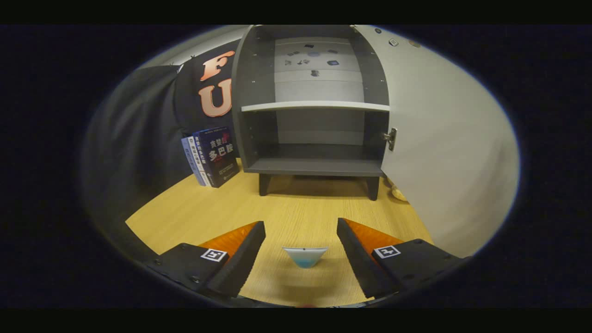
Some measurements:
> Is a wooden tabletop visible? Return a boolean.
true
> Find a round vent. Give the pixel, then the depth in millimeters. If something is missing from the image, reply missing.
missing
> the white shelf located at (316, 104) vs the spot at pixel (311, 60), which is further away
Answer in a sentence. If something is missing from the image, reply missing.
It's the spot at pixel (311, 60).
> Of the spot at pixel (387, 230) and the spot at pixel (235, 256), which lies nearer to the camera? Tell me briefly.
The spot at pixel (235, 256).
